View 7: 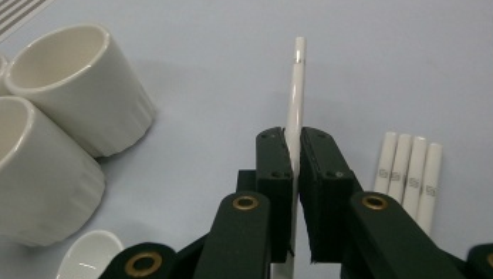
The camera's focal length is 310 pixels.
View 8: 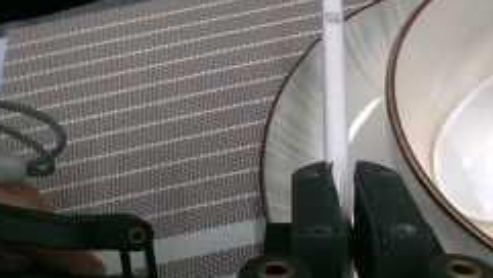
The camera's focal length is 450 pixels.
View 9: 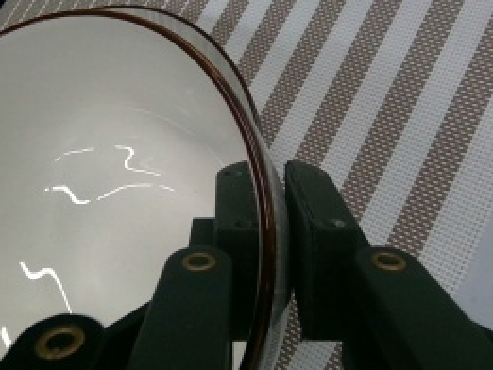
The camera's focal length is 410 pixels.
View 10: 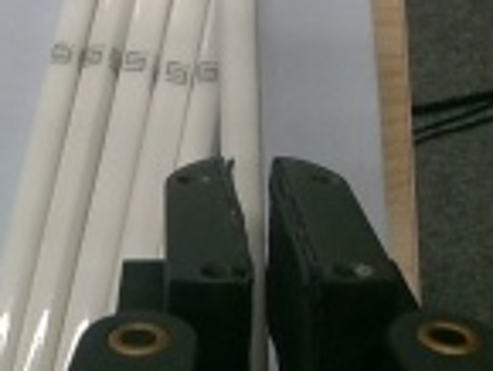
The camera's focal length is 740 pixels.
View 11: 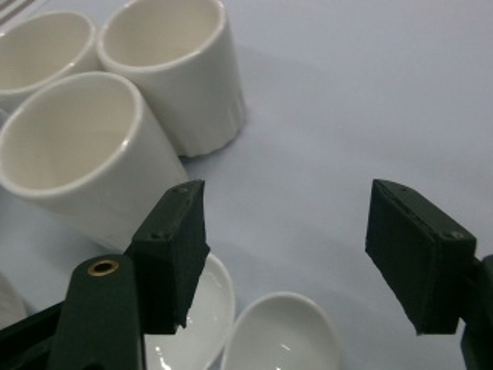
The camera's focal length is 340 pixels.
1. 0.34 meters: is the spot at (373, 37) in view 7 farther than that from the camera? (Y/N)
N
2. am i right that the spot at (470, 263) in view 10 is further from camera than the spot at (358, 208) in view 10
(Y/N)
Y
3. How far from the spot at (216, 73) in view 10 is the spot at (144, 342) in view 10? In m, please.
0.087
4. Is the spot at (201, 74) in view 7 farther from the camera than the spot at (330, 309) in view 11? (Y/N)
Y
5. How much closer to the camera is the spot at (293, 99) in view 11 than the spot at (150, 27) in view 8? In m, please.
0.059
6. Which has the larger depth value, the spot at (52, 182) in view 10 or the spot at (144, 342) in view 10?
spot at (52, 182) in view 10
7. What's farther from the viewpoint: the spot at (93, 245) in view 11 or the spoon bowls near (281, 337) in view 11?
spot at (93, 245) in view 11
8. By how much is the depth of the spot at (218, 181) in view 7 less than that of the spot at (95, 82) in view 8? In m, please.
0.065
